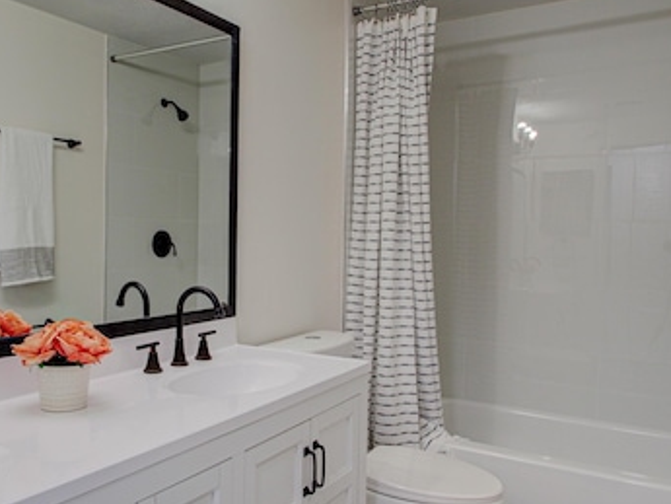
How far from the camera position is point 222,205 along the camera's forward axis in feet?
6.52

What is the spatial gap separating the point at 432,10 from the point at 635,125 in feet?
3.80

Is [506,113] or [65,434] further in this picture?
[506,113]

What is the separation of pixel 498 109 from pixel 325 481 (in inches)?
93.1

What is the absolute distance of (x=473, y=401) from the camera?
3.35m

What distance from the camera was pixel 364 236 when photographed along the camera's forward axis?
2694 mm

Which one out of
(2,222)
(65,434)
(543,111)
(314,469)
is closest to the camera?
(65,434)

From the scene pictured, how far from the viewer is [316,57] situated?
2518 millimetres

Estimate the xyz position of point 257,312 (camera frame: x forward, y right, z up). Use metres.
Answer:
(2.17, -0.29, -0.22)

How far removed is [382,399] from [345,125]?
48.1 inches

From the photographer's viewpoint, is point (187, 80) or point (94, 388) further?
point (187, 80)

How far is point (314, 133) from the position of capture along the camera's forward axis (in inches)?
99.0

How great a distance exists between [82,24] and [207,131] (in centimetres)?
55

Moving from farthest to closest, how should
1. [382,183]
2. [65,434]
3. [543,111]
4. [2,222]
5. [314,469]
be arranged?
[543,111]
[382,183]
[314,469]
[2,222]
[65,434]

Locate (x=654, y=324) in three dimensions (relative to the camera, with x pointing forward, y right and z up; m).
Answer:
(3.00, 1.47, -0.34)

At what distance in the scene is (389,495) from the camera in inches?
79.1

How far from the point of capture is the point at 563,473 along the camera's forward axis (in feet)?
8.05

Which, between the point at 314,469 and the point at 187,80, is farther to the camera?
the point at 187,80

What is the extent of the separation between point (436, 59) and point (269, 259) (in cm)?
183

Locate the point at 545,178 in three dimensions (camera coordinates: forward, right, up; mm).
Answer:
(3214, 1053, 379)

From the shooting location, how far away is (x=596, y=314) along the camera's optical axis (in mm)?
3117

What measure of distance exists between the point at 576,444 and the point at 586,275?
2.72 feet

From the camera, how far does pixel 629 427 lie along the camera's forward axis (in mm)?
3024
